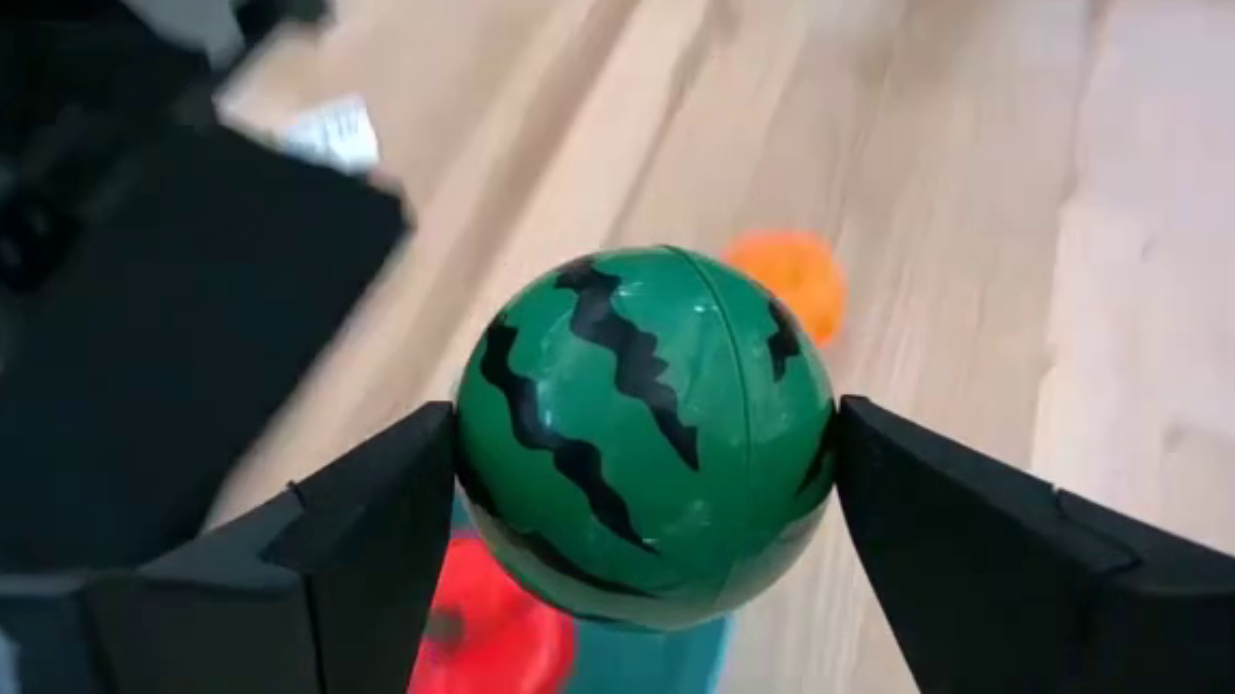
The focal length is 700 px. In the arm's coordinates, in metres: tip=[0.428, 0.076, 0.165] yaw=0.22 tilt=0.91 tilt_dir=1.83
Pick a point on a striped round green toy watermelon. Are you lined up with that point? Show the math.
Striped round green toy watermelon: at (647, 391)
Where the gripper would land, going straight down: (644, 428)
Error right in the image: about -0.001 m
Error up in the image: about -0.004 m
Image right, in the arm's axes = (cos(yaw), sin(yaw)) = (cos(0.22), sin(0.22)) = (0.976, 0.218)
Image up, in the arm's axes = (-sin(yaw), cos(yaw)) = (-0.218, 0.976)
Move = error right * image right + error up * image up = -0.001 * (0.976, 0.218) + (-0.004) * (-0.218, 0.976) = (0.000, -0.004) m
New position = tip + move = (0.428, 0.076) + (0.000, -0.004) = (0.428, 0.072) m
Distance to move = sqrt(0.000^2 + (-0.004)^2) = 0.004 m
Lined up (within 0.02 m)? 0.004 < 0.02, so yes
